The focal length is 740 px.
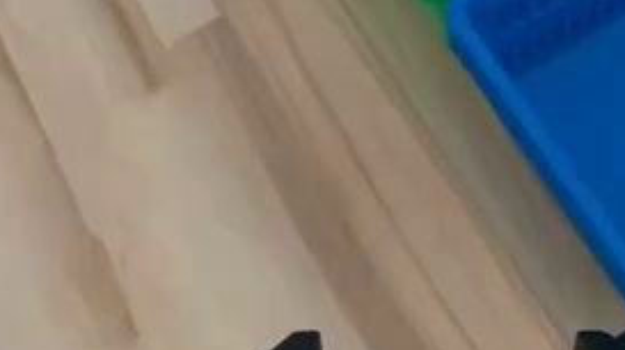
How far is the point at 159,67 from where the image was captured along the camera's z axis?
500 millimetres

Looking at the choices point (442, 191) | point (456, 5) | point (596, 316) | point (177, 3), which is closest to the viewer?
point (456, 5)

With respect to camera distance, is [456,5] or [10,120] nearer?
[456,5]

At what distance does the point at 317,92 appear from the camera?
18.52 inches

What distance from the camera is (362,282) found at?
425mm

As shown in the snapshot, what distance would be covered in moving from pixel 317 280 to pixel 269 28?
0.17 meters

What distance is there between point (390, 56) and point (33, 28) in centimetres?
31.8

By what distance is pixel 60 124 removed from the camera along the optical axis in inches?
19.69

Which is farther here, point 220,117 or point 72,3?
point 72,3

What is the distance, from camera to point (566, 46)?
0.867ft

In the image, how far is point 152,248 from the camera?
0.46 m

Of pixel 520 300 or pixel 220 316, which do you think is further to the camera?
pixel 220 316

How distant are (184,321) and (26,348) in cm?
9.8

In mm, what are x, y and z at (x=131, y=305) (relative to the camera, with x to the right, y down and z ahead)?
(-106, 78, 449)

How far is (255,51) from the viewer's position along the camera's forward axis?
0.49 meters

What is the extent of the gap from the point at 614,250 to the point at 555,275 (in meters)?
0.07

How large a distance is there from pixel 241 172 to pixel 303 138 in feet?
0.14

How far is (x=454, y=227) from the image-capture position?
424 millimetres

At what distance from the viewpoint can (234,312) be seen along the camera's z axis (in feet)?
1.42

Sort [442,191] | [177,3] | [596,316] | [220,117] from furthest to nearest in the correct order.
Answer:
[177,3]
[220,117]
[442,191]
[596,316]

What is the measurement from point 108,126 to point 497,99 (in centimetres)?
33.3

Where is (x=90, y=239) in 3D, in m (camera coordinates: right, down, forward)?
(-0.134, 0.040, 0.469)

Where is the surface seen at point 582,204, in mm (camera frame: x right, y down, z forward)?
(73, 8, 195)
